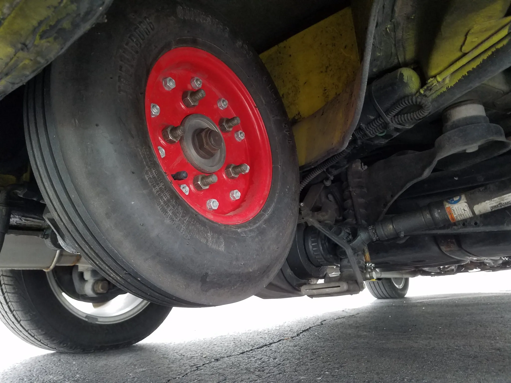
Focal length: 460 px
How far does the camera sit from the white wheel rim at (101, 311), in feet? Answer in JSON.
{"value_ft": 5.9}

